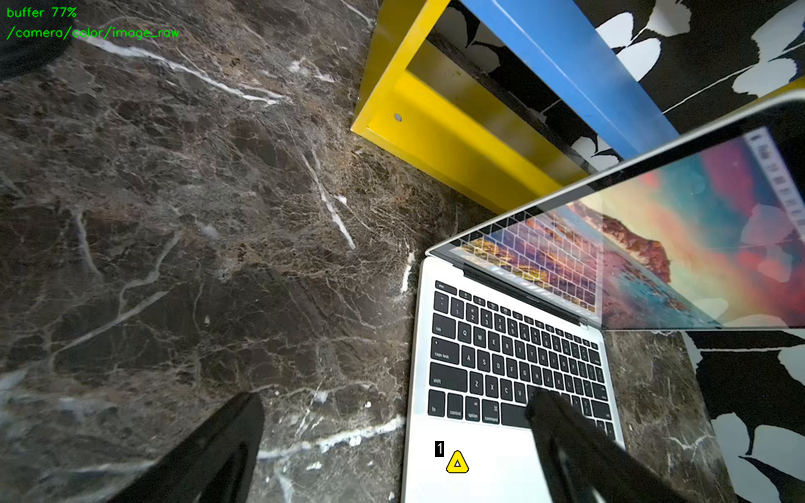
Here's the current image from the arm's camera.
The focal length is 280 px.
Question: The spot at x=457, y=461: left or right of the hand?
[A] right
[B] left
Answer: A

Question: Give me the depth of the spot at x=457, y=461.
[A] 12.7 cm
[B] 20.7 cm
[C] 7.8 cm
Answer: B

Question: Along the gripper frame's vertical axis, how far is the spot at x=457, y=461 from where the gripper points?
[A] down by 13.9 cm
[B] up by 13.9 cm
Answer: A

